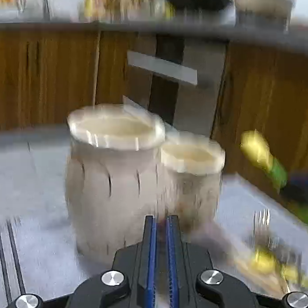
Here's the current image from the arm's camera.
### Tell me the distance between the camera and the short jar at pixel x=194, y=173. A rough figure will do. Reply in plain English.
About 25 cm from the camera.

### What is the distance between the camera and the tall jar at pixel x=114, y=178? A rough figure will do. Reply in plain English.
The camera is 21 cm from the tall jar at pixel x=114, y=178.

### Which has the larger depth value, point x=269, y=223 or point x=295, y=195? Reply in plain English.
My answer is point x=269, y=223.

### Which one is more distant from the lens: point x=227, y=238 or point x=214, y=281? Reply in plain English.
Point x=227, y=238 is further away.

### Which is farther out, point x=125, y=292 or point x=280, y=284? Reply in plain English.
Point x=280, y=284, by depth.

